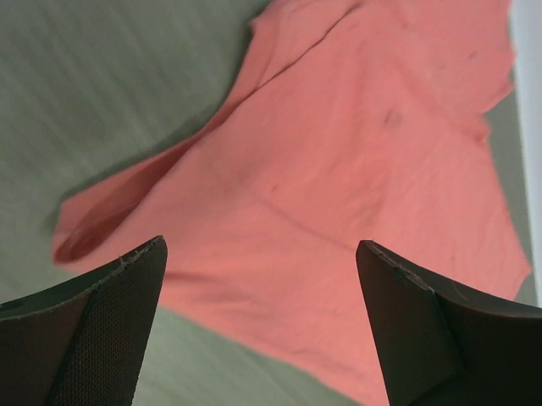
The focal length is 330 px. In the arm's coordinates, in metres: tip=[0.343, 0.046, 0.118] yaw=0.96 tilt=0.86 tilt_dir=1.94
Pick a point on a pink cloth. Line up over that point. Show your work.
Pink cloth: at (347, 135)
Spot straight below the gripper: (187, 207)
Error right in the image ≈ 0.148 m
Error up in the image ≈ 0.050 m
Image right, in the arm's axes = (cos(yaw), sin(yaw)) = (cos(0.96), sin(0.96)) = (0.574, 0.819)
Image up, in the arm's axes = (-sin(yaw), cos(yaw)) = (-0.819, 0.574)
Move = error right · image right + error up · image up = 0.148 · (0.574, 0.819) + 0.050 · (-0.819, 0.574) = (0.044, 0.150) m
Target = tip + move = (0.343, 0.046) + (0.044, 0.150) = (0.387, 0.196) m
Distance to move = √(0.044² + 0.150²) = 0.156 m
Lined up before moving (within 0.02 m)? 0.156 ≥ 0.02, so no
